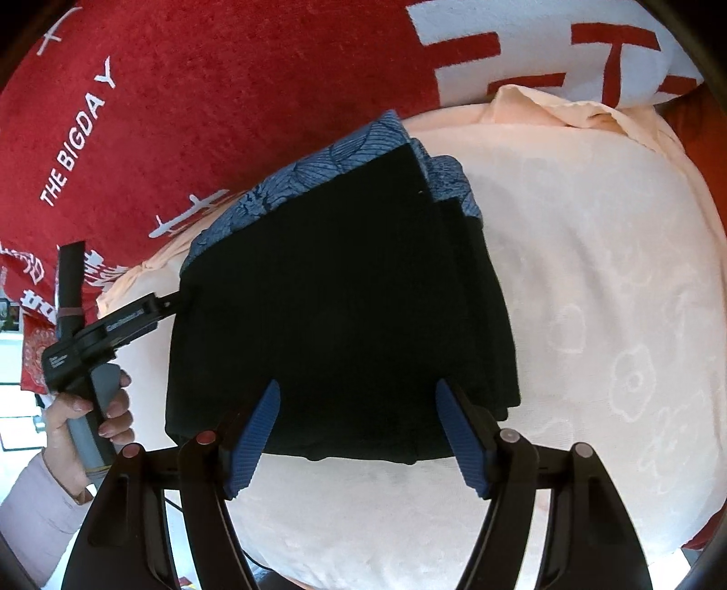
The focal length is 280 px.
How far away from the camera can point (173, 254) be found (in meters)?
0.36

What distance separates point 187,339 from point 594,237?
0.34m

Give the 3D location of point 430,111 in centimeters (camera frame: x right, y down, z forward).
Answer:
(5.9, -16.6, 19.3)

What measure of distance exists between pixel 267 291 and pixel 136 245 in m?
0.31

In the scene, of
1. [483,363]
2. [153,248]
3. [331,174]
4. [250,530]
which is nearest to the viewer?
[483,363]

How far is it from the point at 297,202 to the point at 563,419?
228 mm

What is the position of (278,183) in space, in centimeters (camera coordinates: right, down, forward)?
(-6.1, -9.0, 18.5)

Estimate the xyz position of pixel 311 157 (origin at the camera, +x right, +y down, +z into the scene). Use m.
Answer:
(-0.037, -0.108, 0.180)

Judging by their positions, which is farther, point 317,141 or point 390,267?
point 317,141

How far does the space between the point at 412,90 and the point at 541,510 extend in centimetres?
34.3

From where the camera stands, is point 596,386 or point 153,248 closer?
point 596,386

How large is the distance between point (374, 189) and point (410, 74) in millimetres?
103

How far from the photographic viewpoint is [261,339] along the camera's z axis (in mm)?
171

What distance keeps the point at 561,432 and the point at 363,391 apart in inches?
5.35

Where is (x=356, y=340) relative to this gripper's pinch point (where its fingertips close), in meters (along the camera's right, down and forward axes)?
(-0.004, -0.020, 0.012)

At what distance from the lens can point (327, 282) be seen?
155mm

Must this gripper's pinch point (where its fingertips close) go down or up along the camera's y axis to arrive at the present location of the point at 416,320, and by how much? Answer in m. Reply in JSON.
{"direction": "up", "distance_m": 0.030}

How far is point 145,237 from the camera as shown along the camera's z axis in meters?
0.29

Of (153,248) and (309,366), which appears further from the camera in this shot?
(153,248)

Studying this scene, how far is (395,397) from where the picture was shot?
0.13 meters

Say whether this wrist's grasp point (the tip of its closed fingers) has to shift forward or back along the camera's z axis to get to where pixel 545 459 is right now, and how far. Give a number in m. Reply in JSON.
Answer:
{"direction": "back", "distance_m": 0.064}

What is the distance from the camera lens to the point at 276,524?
21.9 centimetres

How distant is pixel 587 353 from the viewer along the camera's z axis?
0.454ft

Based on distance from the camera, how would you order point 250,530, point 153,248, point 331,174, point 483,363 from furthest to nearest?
point 153,248
point 250,530
point 331,174
point 483,363

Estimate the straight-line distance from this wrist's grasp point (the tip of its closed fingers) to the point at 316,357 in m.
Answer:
0.03

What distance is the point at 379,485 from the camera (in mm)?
182

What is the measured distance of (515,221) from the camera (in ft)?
0.57
